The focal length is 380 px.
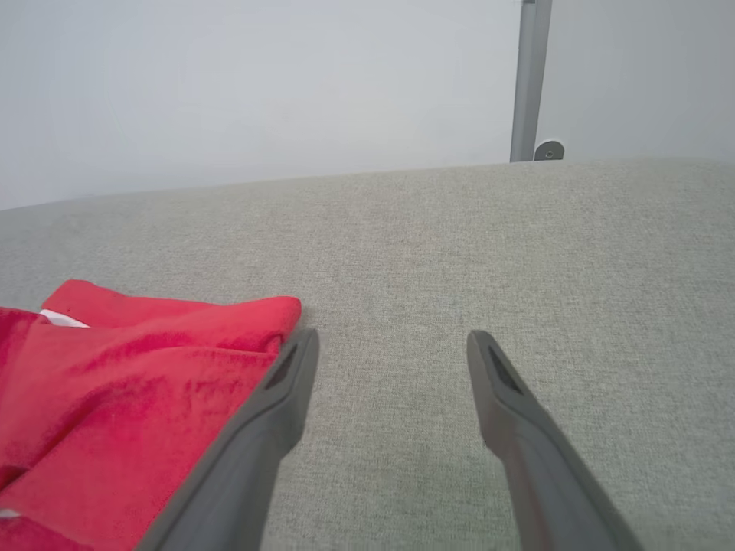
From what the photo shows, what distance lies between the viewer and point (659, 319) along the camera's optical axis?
0.212 m

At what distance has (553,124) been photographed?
59.2 cm

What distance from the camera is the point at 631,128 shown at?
57.2 centimetres

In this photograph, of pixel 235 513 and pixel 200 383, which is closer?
pixel 235 513

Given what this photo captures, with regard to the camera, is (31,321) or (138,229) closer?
(31,321)

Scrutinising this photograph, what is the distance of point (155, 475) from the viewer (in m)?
0.164

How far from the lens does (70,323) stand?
26.4 cm

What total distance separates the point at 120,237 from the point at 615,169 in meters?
0.473

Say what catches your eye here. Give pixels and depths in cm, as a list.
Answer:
- garment (97, 397): 17.6 cm

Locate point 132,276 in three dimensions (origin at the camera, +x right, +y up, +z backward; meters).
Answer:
(-0.195, -0.001, -0.321)

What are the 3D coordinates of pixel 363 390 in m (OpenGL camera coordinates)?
(-0.002, -0.065, -0.212)

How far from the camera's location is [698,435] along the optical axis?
0.167 m

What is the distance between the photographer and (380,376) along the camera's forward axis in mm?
216

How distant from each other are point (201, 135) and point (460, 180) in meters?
0.459

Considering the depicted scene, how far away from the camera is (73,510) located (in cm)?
16.5

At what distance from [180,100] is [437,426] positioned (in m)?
0.609

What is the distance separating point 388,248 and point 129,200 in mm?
351

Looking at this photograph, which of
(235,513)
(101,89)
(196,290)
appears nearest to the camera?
(235,513)
